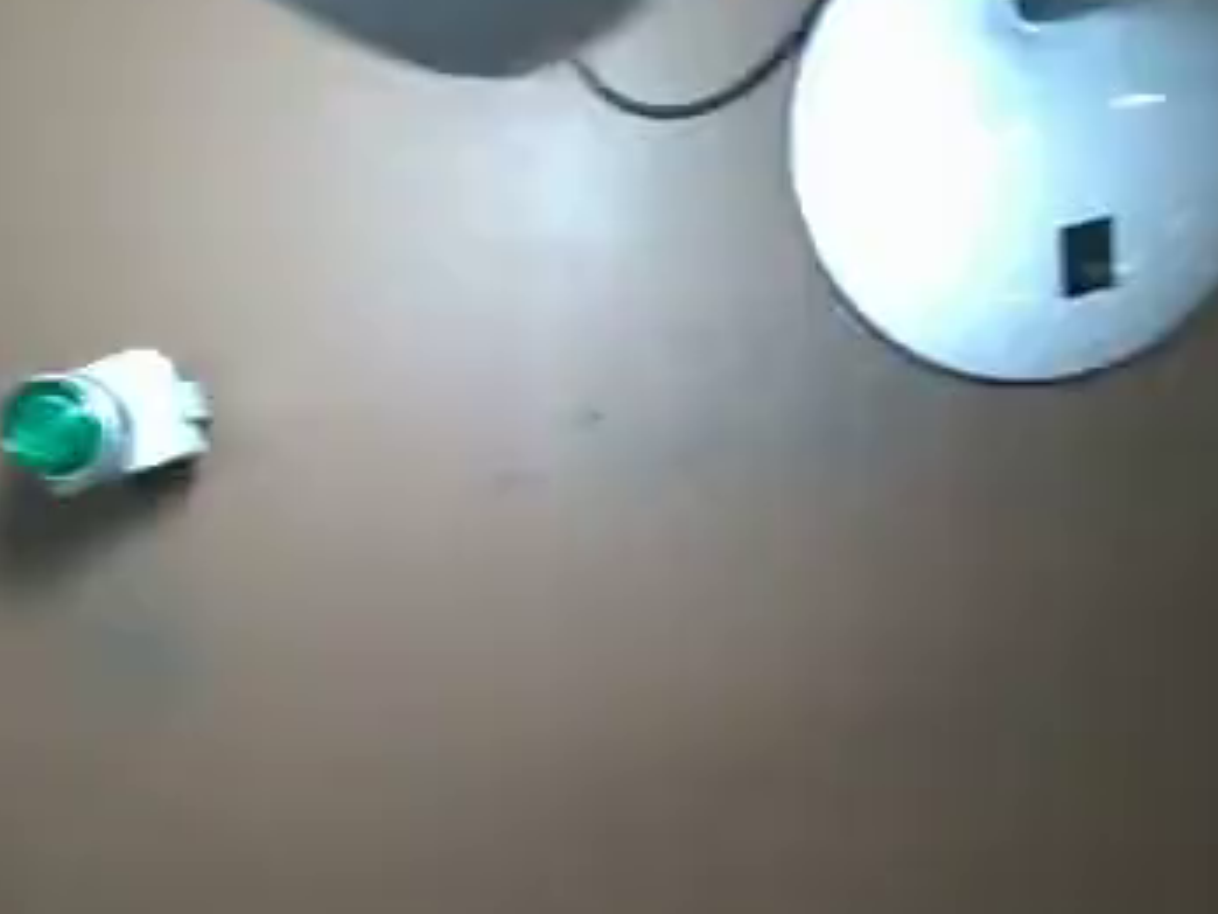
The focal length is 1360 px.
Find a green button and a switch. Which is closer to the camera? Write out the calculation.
Green button: pixel (64, 425), depth ≈ 32.8 cm
Switch: pixel (1093, 257), depth ≈ 38.1 cm
Comparison: 32.8 < 38.1
Closer to the camera: green button
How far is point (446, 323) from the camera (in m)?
0.40
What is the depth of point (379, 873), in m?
0.43
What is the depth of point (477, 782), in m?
0.43
